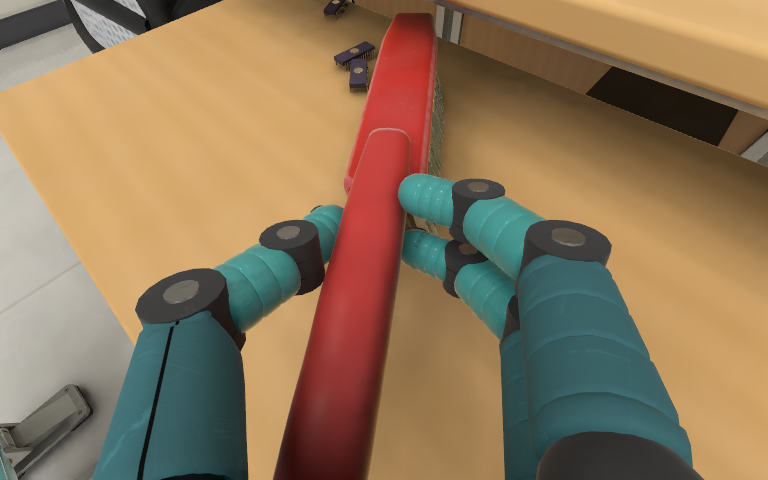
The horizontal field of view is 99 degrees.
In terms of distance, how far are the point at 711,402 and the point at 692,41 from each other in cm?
14.7

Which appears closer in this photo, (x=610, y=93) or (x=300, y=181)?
(x=300, y=181)

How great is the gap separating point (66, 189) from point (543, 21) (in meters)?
0.308

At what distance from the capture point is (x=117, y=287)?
18.5 centimetres

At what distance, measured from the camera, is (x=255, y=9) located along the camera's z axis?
1.208 ft

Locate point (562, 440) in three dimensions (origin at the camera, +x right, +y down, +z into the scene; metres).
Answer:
(0.023, 0.026, 0.043)

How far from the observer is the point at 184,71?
0.999 ft

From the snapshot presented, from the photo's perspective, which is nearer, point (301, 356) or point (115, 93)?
point (301, 356)

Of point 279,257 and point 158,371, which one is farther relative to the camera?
point 279,257

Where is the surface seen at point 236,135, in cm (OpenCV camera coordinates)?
(-11.2, -8.0, 25.2)

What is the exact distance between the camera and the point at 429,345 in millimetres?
161

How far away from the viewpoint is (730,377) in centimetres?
14.8

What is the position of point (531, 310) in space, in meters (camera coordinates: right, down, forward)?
(0.028, 0.013, 0.063)

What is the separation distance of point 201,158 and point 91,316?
36.90 inches

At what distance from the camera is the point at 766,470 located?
130 mm

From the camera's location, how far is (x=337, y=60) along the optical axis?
0.291 meters

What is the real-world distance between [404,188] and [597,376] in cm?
8.2

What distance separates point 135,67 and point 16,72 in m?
2.050

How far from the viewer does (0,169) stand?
3.931 ft

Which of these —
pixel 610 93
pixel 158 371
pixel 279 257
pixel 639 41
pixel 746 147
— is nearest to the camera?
pixel 158 371

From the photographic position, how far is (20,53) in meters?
1.659

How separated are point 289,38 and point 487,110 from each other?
0.214 metres

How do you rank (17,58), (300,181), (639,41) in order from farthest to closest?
1. (17,58)
2. (300,181)
3. (639,41)
